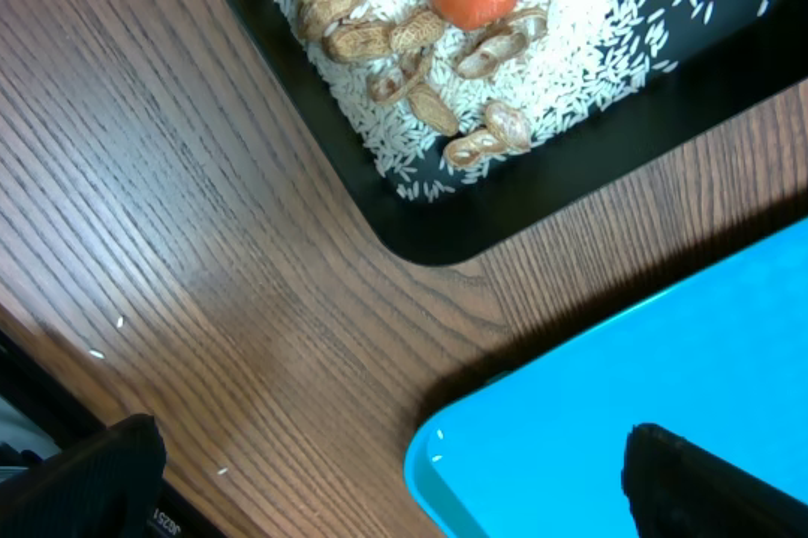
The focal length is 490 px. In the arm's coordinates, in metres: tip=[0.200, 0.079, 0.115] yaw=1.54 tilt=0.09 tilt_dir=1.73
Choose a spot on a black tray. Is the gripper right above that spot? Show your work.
Black tray: pixel (744, 62)
Where the gripper would land: (368, 227)
Error right in the image: about 0.132 m
Error up in the image: about 0.067 m
Image right, in the arm's axes = (cos(yaw), sin(yaw)) = (cos(1.54), sin(1.54)) = (0.031, 1.000)
Image up, in the arm's axes = (-sin(yaw), cos(yaw)) = (-1.000, 0.031)
Move = error right * image right + error up * image up = 0.132 * (0.031, 1.000) + 0.067 * (-1.000, 0.031) = (-0.063, 0.134) m
Goal = tip + move = (0.200, 0.079) + (-0.063, 0.134) = (0.137, 0.213) m
Length of the move = sqrt((-0.063)^2 + 0.134^2) = 0.148 m
Lined up (within 0.02 m)? 0.148 >= 0.02, so no
